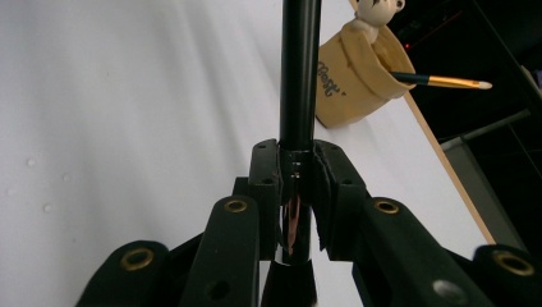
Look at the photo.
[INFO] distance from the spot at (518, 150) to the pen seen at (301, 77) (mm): 1750
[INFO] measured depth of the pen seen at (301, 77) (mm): 78
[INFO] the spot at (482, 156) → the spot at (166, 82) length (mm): 1738
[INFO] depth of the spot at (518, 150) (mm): 1348
